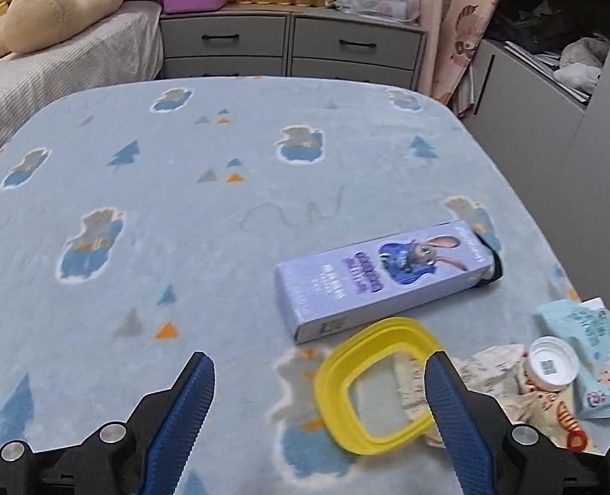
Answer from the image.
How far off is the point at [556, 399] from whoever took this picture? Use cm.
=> About 17.3 cm.
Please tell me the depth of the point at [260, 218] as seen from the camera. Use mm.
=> I'd say 309 mm.
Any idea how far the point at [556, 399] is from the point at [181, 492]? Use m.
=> 0.223 m or so.
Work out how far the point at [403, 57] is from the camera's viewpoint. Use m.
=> The camera is 1.177 m from the point at [403, 57].
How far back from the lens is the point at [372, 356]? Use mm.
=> Around 203 mm.
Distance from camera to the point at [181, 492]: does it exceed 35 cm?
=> No
